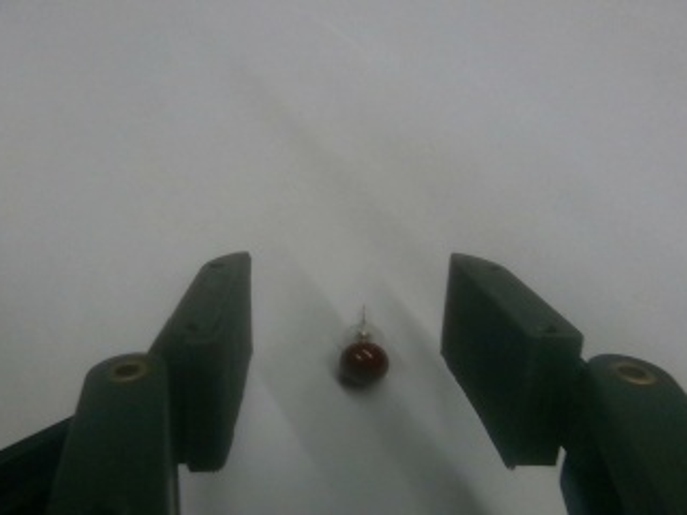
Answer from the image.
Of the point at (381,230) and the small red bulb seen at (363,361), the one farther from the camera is the point at (381,230).
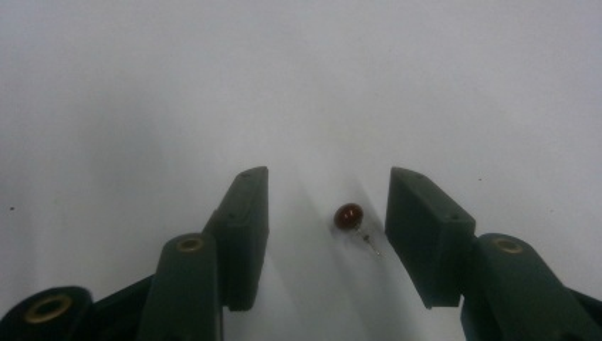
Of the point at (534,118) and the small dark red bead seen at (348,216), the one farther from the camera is the point at (534,118).
